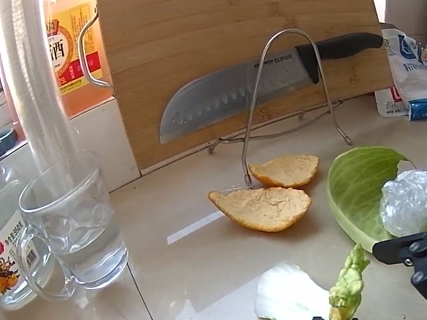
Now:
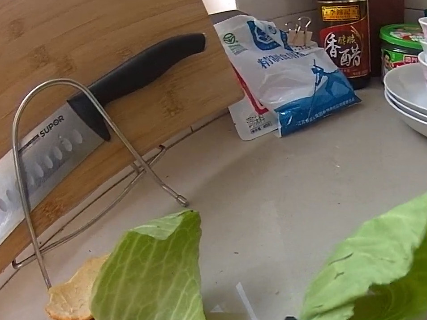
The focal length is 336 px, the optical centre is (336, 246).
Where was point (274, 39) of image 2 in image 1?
[413, 52]
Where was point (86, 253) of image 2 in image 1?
[265, 155]
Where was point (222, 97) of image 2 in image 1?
[382, 82]
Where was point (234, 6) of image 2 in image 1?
[382, 19]
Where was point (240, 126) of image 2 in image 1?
[380, 106]
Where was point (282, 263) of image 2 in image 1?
hidden
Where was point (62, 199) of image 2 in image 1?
[276, 109]
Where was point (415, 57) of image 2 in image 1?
out of view
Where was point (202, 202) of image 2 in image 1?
[361, 145]
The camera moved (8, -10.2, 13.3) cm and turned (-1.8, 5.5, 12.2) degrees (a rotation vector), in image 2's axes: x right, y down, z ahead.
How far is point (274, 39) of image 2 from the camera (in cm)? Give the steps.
In image 1: (413, 52)
Lens distortion: too large to triangulate
Estimated depth: about 32.5 cm
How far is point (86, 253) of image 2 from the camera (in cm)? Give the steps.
In image 1: (265, 155)
Lens distortion: too large to triangulate
Estimated depth: about 23.8 cm
